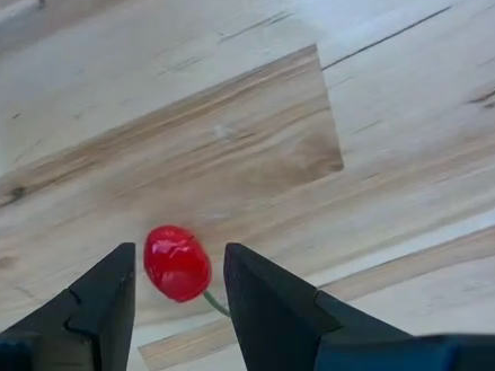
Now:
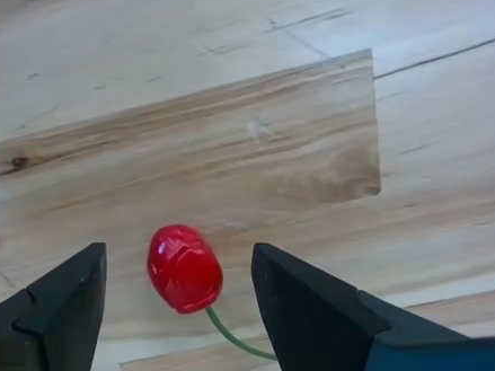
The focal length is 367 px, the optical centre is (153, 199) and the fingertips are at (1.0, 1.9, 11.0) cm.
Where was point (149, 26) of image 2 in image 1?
[112, 56]
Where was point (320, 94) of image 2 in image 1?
[275, 91]
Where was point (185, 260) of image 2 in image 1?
[175, 257]
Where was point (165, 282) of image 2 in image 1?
[160, 278]
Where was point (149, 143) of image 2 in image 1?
[130, 158]
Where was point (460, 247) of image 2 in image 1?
[424, 204]
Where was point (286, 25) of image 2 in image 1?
[235, 35]
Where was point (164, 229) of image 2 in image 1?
[154, 232]
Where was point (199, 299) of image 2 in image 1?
[192, 289]
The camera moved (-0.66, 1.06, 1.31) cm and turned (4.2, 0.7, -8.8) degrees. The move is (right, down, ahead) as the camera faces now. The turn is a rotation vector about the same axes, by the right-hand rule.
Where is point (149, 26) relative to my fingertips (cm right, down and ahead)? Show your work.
Match in image 1: (112, 56)
Lens distortion: small
Corrected for the turn = (112, 56) rotated by (-4.2, -0.7, 8.8) degrees = (128, 81)
Parallax in y = 81 - 26 = 55 px
Pixels from centre = 81 - 199 = -118 px
Depth = (focal length × move down - pixels from centre × move ahead) / parallax = (367 × 1.06 - (-118) × 1.31) / 55 = (389.02 - (-154.58)) / 55 = 543.6 / 55 = 9.9 cm
Right of the camera = (x - centre x) × depth / focal length = (149 - 153) × 9.9 / 367 = -0.1 cm
Down from the camera = (y - centre y) × depth / focal length = (26 - 199) × 9.9 / 367 = -4.7 cm
From the fingertips = (right, down, depth) - fingertips = (-0.1, -4.7, 9.9) - (1.0, 1.9, 11.0) = (-1.1, -6.6, -1.1) cm
Between the fingers? no
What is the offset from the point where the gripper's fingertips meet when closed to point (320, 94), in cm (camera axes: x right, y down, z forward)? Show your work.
Match in image 1: (275, 91)
Lens distortion: small
Corrected for the turn = (275, 91) rotated by (-4.2, -0.7, 8.8) degrees = (281, 139)
Parallax in y = 139 - 94 = 45 px
Pixels from centre = 139 - 199 = -60 px
Depth = (focal length × move down - pixels from centre × move ahead) / parallax = (367 × 1.06 - (-60) × 1.31) / 45 = (389.02 - (-78.6)) / 45 = 467.62 / 45 = 10.4 cm
Right of the camera = (x - centre x) × depth / focal length = (320 - 153) × 10.4 / 367 = 4.7 cm
Down from the camera = (y - centre y) × depth / focal length = (94 - 199) × 10.4 / 367 = -3.0 cm
From the fingertips = (right, down, depth) - fingertips = (4.7, -3.0, 10.4) - (1.0, 1.9, 11.0) = (3.7, -4.9, -0.6) cm
Between the fingers? no
